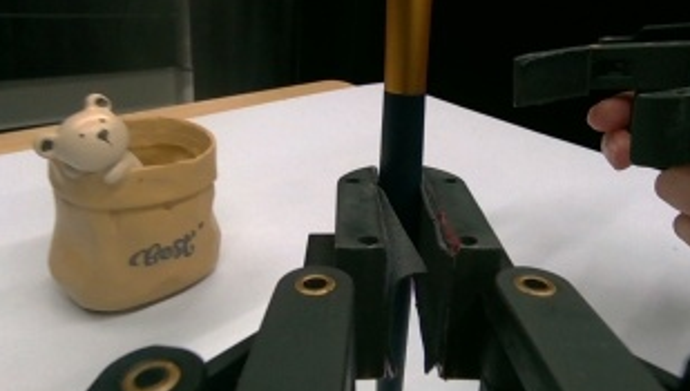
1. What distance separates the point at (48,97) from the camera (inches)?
Estimated at 61.3 in.
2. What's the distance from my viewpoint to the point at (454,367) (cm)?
Close to 7.2 cm.
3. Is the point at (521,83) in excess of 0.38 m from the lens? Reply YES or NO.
NO
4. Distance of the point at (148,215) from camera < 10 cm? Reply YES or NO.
NO
